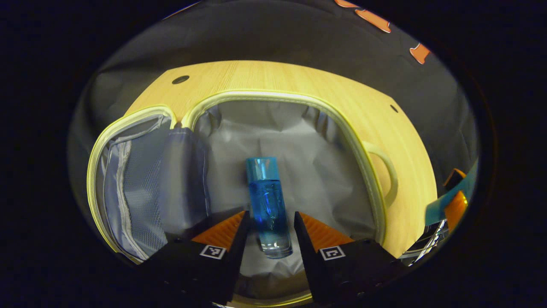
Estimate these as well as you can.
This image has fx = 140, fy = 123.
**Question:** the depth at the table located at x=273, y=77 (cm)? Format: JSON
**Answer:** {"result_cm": 34.7}

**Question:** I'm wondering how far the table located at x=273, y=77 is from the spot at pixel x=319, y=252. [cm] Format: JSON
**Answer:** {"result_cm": 44.2}

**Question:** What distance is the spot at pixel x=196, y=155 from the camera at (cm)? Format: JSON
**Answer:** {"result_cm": 14.2}

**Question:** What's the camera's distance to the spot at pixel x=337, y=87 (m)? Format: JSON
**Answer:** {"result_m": 0.387}

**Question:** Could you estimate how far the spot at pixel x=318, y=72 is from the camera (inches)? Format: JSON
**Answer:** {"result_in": 16.4}

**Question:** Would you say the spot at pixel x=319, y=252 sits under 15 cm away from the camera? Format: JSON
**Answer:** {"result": true}

